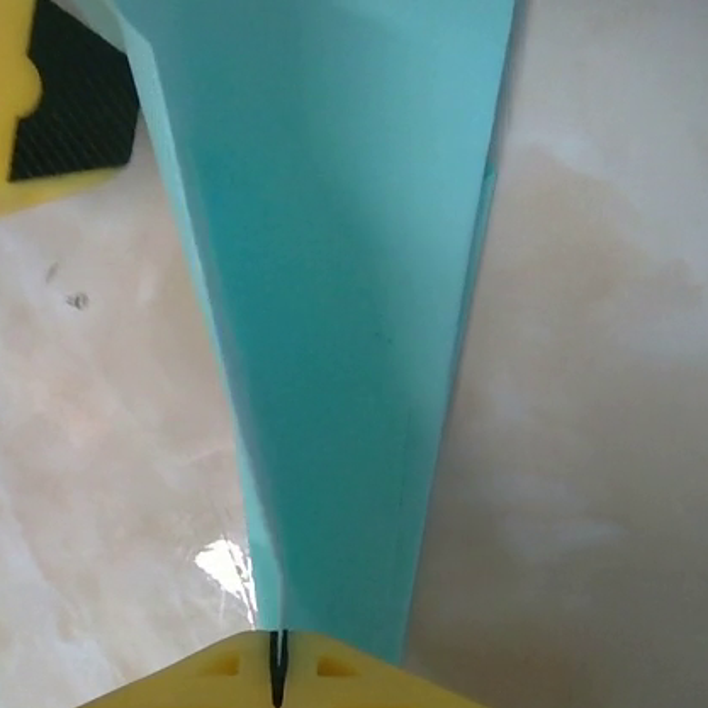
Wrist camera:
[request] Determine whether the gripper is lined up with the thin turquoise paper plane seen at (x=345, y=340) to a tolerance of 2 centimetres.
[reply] No
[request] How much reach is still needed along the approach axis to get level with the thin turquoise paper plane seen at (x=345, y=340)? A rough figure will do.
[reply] 3 centimetres
